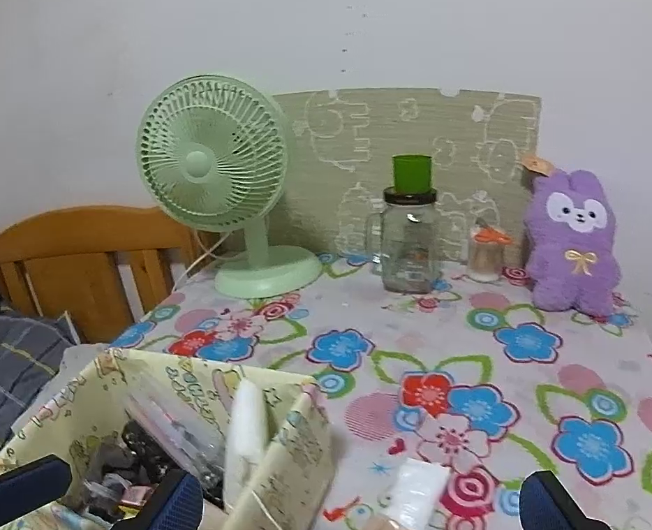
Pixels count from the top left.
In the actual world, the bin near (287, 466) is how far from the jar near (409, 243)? About 39.3 cm
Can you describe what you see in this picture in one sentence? A table with a floral cloth holds a pale green fan, glass jars, a purple plush toy and a patterned box full of odds and ends, with a wooden headboard to the left.
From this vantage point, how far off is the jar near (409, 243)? About 56.3 cm
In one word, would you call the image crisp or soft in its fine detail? Soft
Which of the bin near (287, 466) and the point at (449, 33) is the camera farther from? The point at (449, 33)
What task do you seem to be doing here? Unclear, possibly tidying the table
